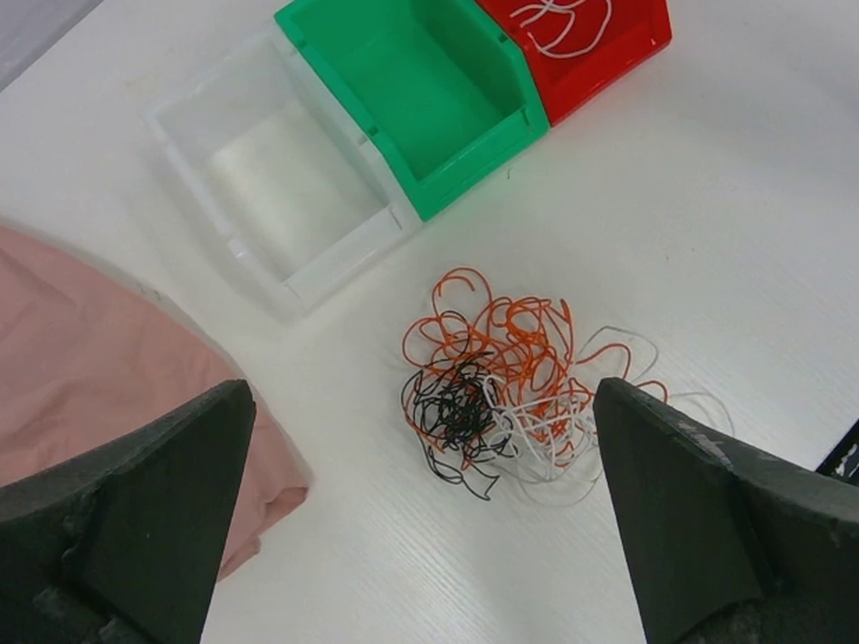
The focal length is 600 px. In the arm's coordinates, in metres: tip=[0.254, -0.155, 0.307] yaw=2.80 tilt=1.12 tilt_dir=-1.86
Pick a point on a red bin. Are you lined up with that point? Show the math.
Red bin: pixel (586, 25)
Where the gripper would land if lowered straight down: (471, 433)
Offset right in the picture ≈ 0.103 m
Offset up in the picture ≈ 0.326 m
Picture right, in the arm's axes = (cos(yaw), sin(yaw)) = (cos(2.80), sin(2.80)) = (-0.942, 0.335)
Picture up, in the arm's axes = (-sin(yaw), cos(yaw)) = (-0.335, -0.942)
Move = offset right × picture right + offset up × picture up = 0.103 × (-0.942, 0.335) + 0.326 × (-0.335, -0.942) = (-0.206, -0.273) m
Target = tip + move = (0.254, -0.155) + (-0.206, -0.273) = (0.048, -0.428) m
Length of the move = √((-0.206)² + (-0.273)²) = 0.342 m
Lined up (within 0.02 m)? 0.342 ≥ 0.02, so no
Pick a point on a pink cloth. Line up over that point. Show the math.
Pink cloth: pixel (10, 362)
Where the gripper would land if lowered straight down: (471, 433)
Offset right in the picture ≈ -0.337 m
Offset up in the picture ≈ 0.053 m
Picture right, in the arm's axes = (cos(yaw), sin(yaw)) = (cos(2.80), sin(2.80)) = (-0.942, 0.335)
Picture up, in the arm's axes = (-sin(yaw), cos(yaw)) = (-0.335, -0.942)
Move = offset right × picture right + offset up × picture up = -0.337 × (-0.942, 0.335) + 0.053 × (-0.335, -0.942) = (0.300, -0.163) m
Target = tip + move = (0.254, -0.155) + (0.300, -0.163) = (0.554, -0.318) m
Length of the move = √(0.300² + (-0.163)²) = 0.341 m
Lined up to begin with (within 0.02 m)? 0.341 ≥ 0.02, so no
